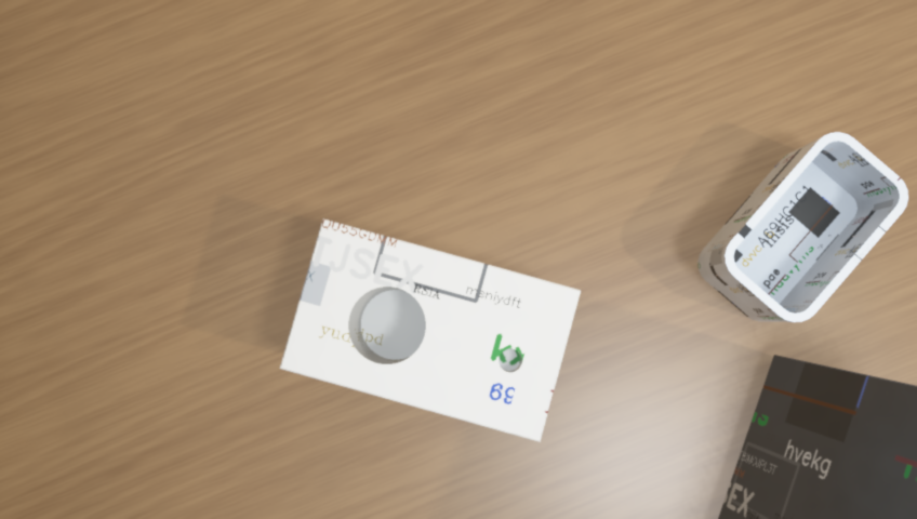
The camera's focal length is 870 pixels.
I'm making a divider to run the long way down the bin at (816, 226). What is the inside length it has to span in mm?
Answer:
62
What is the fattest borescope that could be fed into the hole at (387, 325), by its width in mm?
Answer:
27
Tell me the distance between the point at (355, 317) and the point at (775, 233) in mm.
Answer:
173
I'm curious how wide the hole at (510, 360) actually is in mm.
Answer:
8
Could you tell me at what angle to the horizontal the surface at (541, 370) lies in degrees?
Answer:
0
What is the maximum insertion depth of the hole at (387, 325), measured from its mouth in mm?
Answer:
36
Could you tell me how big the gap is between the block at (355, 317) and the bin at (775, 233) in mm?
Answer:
56
